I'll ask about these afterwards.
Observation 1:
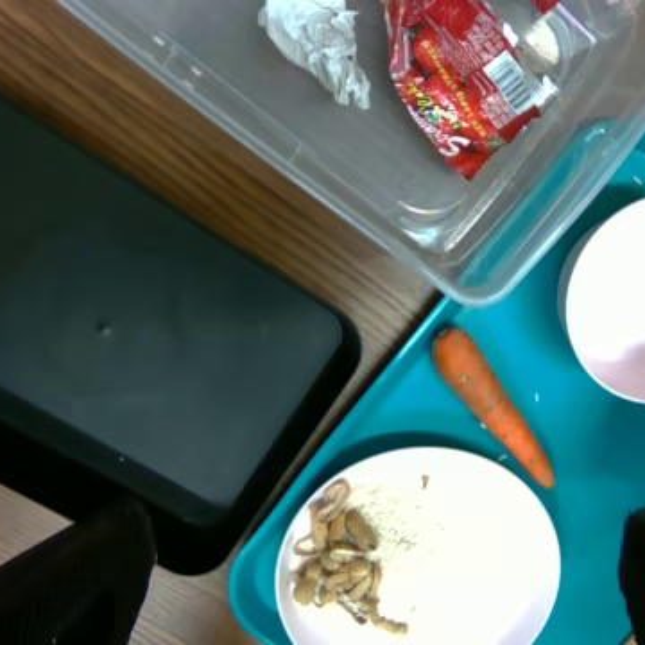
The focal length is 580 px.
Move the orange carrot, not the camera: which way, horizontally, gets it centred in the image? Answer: Left
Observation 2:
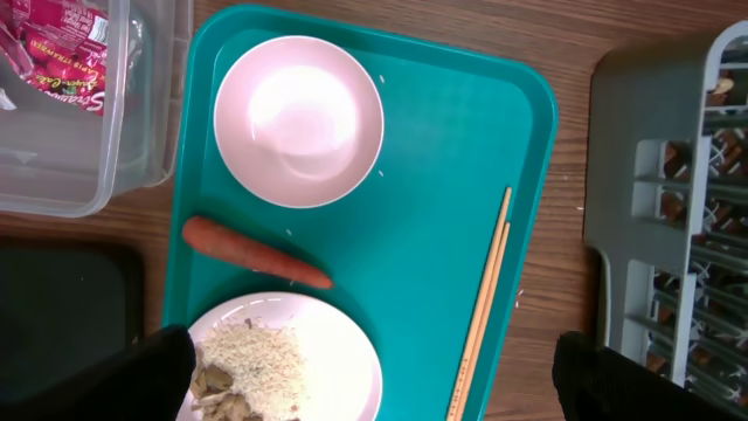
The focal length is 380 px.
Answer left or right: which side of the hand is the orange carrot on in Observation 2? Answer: Left
